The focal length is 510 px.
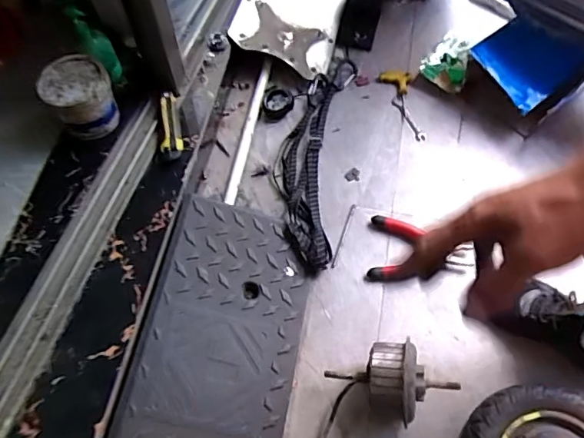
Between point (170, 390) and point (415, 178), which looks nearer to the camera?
point (170, 390)

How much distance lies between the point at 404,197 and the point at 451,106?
0.837 feet

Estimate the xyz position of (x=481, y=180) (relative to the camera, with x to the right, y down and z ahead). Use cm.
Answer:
(38.6, -7.7, 103.1)

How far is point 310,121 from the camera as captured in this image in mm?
1062

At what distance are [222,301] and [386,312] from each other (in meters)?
0.29

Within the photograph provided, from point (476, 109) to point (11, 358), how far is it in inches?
39.17

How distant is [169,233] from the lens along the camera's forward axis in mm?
877

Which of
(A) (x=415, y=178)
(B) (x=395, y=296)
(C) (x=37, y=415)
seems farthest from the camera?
(A) (x=415, y=178)

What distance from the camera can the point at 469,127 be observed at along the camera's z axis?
42.37 inches

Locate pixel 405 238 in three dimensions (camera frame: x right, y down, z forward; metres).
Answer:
(0.212, 0.037, 0.945)

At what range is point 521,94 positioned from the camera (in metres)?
1.03

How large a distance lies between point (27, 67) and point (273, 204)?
0.61 metres

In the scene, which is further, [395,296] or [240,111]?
[240,111]

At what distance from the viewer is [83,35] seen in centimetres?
94.1

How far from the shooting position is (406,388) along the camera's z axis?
2.381 ft

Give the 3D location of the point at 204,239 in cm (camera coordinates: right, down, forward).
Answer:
(-15.3, 3.6, 88.5)

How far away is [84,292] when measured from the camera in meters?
0.82

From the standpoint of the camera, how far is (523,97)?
1.03 m

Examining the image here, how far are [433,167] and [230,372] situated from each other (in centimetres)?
57.5

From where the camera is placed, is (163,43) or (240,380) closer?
(240,380)

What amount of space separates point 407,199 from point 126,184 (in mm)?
535

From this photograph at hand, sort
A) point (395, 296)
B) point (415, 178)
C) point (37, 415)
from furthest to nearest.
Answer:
point (415, 178), point (395, 296), point (37, 415)

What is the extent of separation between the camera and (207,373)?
31.48 inches
